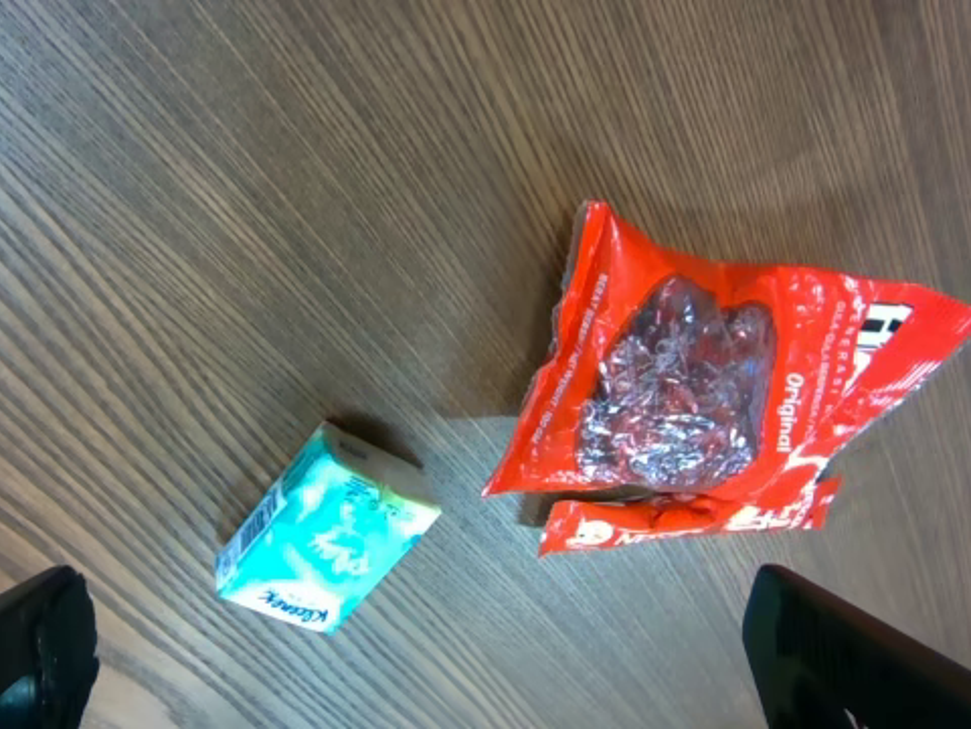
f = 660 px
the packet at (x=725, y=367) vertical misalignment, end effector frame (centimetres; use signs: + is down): 2.8
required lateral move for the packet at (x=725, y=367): right
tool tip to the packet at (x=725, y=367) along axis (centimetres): 13.2
